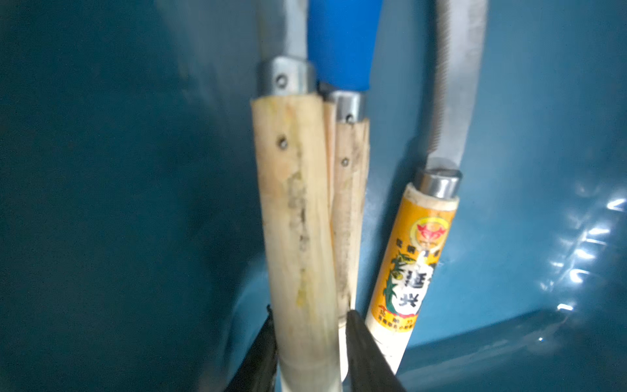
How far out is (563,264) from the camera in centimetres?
14.4

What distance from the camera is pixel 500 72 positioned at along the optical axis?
90 mm

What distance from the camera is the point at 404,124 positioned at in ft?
0.301

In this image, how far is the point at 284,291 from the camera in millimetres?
64

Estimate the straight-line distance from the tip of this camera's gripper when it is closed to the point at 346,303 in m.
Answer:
0.016

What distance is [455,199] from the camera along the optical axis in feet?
0.292

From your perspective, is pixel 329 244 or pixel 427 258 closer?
pixel 329 244

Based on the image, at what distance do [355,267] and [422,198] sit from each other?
37 millimetres

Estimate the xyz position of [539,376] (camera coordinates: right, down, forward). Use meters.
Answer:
(0.158, 0.118, 0.153)

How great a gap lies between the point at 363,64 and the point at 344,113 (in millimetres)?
16

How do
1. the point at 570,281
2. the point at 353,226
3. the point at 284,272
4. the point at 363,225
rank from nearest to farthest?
the point at 284,272, the point at 353,226, the point at 363,225, the point at 570,281

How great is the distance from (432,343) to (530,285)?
75mm

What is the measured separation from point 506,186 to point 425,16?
88 millimetres

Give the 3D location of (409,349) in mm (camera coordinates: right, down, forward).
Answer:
(68, 101, 155)

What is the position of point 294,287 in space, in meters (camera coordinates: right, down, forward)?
(-0.005, 0.025, 0.063)

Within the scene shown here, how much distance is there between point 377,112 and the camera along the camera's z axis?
88mm

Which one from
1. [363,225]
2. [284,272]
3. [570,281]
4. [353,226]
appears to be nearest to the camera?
[284,272]

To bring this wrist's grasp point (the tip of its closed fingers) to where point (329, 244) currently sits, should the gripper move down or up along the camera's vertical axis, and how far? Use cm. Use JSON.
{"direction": "up", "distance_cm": 3.7}

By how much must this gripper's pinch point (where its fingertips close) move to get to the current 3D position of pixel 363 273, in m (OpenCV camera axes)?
(0.027, -0.011, 0.024)

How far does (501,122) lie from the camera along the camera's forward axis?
99mm

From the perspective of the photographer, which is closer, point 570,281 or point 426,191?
point 426,191

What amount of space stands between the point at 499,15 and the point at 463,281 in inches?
5.00

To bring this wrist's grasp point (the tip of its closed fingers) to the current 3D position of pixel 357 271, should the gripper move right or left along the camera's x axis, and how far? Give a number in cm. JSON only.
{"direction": "right", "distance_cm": 1.8}

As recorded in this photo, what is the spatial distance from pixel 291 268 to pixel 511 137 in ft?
0.379

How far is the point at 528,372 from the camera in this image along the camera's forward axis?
0.510 ft

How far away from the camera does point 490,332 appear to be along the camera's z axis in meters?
0.161
